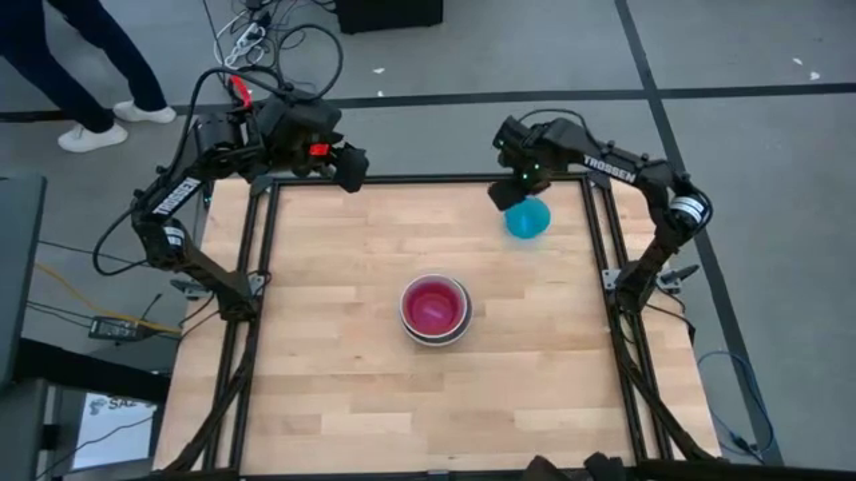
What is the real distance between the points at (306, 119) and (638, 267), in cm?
70.1
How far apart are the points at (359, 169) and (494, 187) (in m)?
0.367
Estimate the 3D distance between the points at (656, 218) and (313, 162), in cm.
56.2
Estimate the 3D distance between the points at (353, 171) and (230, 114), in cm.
18.1
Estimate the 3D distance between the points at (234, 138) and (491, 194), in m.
0.537
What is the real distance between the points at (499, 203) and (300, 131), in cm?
48.2
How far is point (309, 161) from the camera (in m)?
0.642
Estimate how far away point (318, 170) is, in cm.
68.1
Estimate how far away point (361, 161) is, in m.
0.642
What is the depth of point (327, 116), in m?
0.622
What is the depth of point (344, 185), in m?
0.660
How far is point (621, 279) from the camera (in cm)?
91.7
